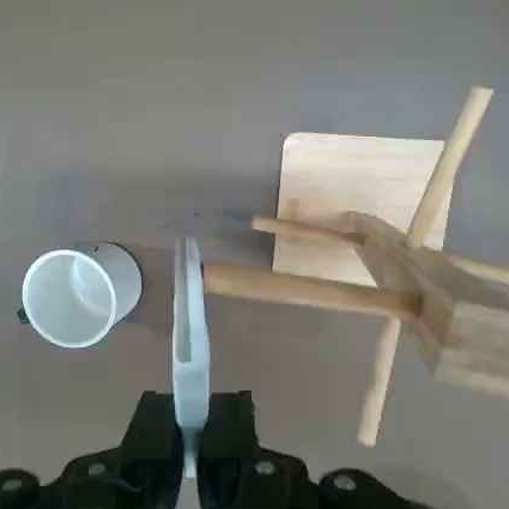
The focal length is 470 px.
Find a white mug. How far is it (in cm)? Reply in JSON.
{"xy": [80, 289], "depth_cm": 51.6}
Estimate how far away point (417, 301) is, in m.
0.158
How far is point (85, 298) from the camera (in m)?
0.518
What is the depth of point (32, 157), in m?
0.502
